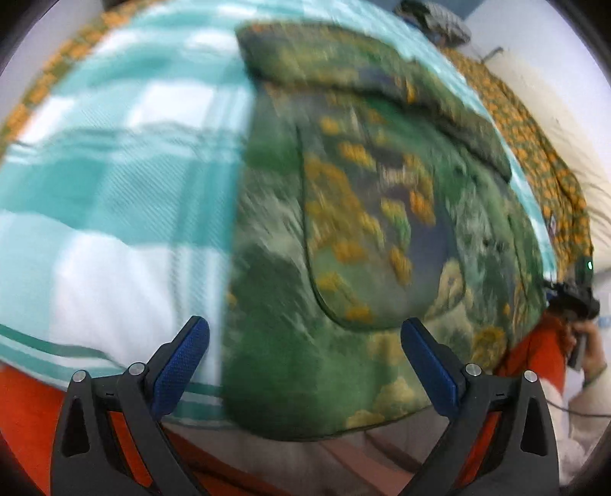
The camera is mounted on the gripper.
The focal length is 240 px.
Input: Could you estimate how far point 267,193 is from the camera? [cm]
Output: 12.2
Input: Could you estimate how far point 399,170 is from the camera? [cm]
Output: 16.9
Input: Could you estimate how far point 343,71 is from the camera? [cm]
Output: 20.5
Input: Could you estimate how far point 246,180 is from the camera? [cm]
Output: 12.6
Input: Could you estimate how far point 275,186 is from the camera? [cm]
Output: 12.5
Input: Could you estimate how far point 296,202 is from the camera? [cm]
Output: 12.6
